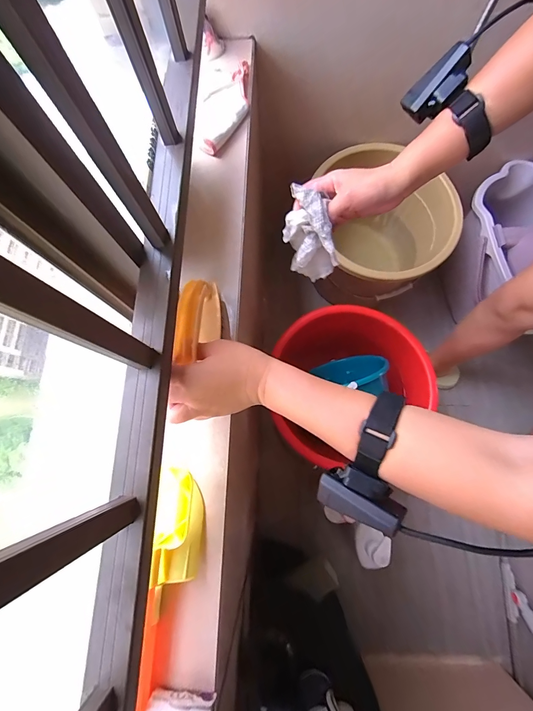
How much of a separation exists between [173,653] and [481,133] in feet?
2.159

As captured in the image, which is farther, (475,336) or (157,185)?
(475,336)

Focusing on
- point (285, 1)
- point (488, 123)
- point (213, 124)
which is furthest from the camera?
point (285, 1)

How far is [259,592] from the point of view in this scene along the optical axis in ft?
2.217

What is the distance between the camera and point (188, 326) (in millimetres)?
368

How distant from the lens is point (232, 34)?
56.1cm

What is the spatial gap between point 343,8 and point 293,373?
71.8 cm

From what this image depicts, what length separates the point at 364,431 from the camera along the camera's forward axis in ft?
0.893

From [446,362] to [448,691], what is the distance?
77.5 cm

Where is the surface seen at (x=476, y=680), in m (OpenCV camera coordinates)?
(0.512, 0.791, 0.832)

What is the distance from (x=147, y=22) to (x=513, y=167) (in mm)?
926

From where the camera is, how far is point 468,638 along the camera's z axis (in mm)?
889

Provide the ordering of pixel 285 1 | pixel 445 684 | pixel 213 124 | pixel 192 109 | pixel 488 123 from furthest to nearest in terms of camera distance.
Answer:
pixel 445 684
pixel 285 1
pixel 213 124
pixel 192 109
pixel 488 123

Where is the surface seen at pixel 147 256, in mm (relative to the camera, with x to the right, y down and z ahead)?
(-124, -104, 330)

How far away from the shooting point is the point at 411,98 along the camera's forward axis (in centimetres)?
34.6

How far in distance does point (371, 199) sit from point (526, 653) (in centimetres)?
113.5

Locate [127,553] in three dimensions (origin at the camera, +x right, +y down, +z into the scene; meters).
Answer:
(-0.113, 0.160, 0.270)

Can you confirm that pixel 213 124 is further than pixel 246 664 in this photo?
No

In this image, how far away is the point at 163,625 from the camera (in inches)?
14.48

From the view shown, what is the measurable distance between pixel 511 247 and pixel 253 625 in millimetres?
984

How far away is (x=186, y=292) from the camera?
375 millimetres

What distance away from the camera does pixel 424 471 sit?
0.246m

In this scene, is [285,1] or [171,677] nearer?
[171,677]
